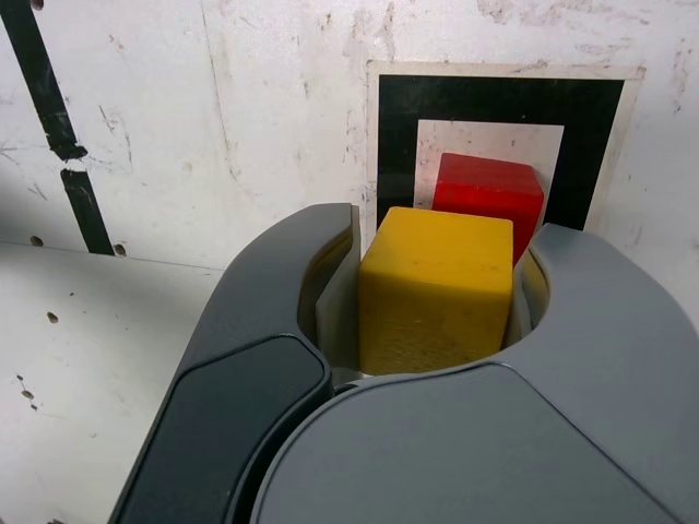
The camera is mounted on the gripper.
From where the camera stands, is the surface at (347, 46) or the red cube near (489, 199) closer?

red cube near (489, 199)

Tell me the distance from the viewpoint to the surface at (660, 26). Answer in inches. Just the number.

6.0

Depth-wise, the surface at (61, 308) or the surface at (292, 107): which comes first?

surface at (292, 107)

How far off is the surface at (371, 457) from whoever took this picture, in inches? Just the number.

2.1

